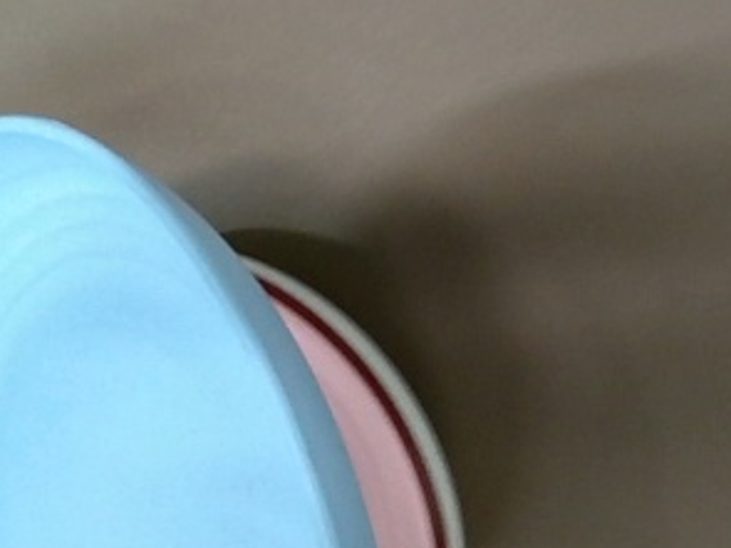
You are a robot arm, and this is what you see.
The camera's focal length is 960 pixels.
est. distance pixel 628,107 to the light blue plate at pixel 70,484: 17 cm
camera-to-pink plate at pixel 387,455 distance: 29 cm
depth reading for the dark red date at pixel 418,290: not found
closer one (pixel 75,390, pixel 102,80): pixel 75,390
